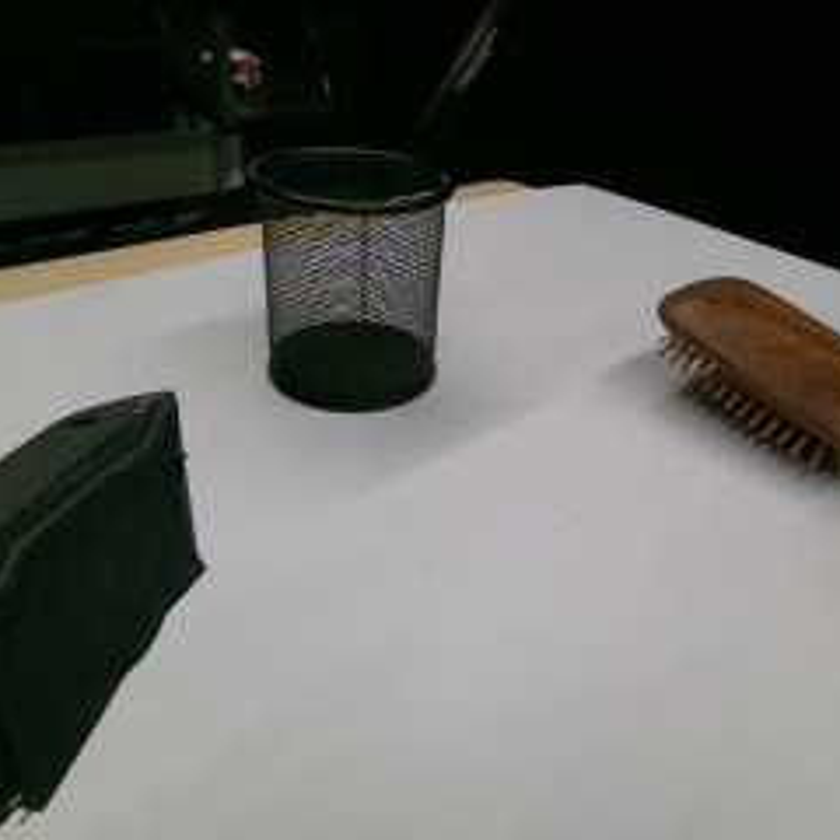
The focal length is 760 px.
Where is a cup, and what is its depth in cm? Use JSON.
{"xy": [351, 278], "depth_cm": 32.0}
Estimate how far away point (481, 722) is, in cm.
22.3
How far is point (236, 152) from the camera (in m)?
1.74
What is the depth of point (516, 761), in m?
0.21
